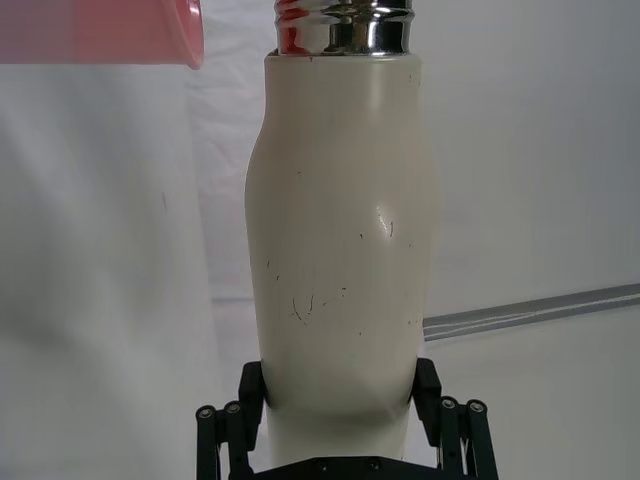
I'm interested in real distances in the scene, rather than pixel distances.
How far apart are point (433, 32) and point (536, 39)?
7.99 inches

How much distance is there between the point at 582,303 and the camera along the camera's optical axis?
856 millimetres

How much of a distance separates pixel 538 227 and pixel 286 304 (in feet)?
2.669

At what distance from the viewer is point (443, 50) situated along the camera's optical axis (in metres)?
0.711

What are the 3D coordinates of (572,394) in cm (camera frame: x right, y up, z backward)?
(53.4, -31.7, -83.4)

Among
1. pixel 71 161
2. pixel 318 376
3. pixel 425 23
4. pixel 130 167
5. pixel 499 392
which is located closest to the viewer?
pixel 318 376

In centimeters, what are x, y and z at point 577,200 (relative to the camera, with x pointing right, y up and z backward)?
(52.2, 9.4, -80.1)

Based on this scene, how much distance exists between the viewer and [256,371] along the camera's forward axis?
0.156 meters

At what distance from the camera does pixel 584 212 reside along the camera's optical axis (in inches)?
31.79

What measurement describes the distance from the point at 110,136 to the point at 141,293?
10.9 cm

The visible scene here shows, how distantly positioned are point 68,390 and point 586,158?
36.32 inches

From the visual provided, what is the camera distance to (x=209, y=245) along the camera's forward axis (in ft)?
1.899

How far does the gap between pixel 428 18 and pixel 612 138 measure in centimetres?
44.8

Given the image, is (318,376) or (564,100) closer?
(318,376)

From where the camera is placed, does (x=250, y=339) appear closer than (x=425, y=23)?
Yes

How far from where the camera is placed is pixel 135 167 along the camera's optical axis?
303mm

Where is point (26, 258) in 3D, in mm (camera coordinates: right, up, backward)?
(-118, -5, -156)

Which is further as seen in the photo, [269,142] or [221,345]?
[221,345]

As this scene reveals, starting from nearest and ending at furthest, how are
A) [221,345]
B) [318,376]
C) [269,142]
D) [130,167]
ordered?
1. [269,142]
2. [318,376]
3. [130,167]
4. [221,345]

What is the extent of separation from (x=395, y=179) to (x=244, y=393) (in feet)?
0.321

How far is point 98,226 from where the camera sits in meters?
0.224

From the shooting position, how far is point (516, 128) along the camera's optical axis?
75.5 cm

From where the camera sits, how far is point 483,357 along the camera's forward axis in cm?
82.7
